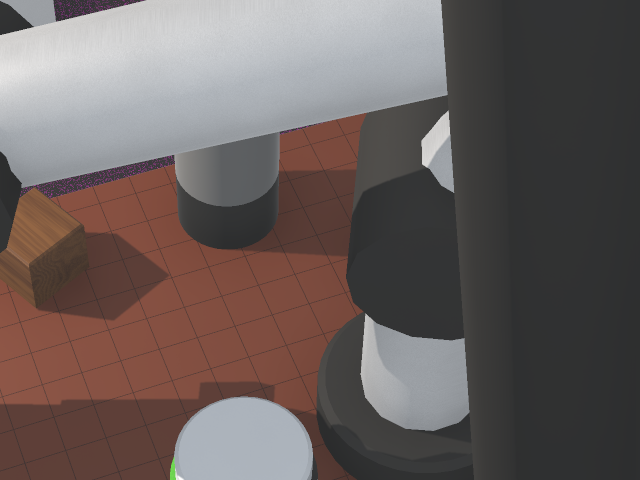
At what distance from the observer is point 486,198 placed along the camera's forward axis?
0.461m

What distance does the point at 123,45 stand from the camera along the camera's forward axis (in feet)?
2.307

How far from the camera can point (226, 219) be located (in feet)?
3.309

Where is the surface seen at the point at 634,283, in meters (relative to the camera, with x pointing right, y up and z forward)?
(0.087, -0.012, 0.487)

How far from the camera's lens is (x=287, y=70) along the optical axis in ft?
2.263

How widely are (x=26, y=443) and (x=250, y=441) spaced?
0.201 meters

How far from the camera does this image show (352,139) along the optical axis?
1.087m

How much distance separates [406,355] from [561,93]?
0.463m

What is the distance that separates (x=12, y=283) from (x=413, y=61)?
39.4cm

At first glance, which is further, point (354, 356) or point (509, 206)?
point (354, 356)

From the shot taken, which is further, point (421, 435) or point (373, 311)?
point (421, 435)

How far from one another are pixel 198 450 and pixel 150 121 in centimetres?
16.4

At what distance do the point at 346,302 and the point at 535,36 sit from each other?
2.017 ft

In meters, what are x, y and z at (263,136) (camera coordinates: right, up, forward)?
(-0.031, 0.057, 0.966)

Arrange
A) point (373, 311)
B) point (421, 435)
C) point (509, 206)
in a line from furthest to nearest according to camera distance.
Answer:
point (421, 435), point (373, 311), point (509, 206)

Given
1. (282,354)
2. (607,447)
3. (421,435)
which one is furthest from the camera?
(282,354)

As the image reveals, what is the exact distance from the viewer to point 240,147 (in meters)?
0.961

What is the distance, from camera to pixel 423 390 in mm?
887

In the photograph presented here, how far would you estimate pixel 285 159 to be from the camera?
1.075 meters

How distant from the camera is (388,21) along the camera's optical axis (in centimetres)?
67.8

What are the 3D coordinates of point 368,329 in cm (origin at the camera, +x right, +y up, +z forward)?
(2.4, -4.5, 88.8)

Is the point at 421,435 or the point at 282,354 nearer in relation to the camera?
the point at 421,435

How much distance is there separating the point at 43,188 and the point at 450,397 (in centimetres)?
133.7
